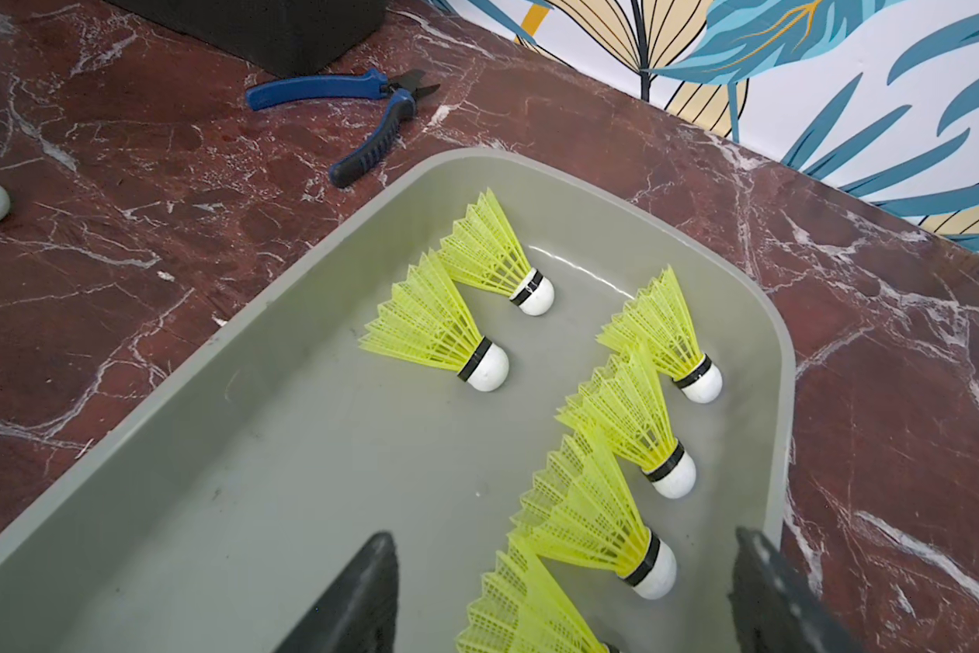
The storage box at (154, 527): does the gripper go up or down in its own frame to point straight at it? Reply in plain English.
Move down.
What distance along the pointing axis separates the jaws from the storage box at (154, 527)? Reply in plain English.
Something like 0.090 metres.
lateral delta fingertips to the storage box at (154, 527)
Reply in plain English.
It comes to 0.178 metres left.
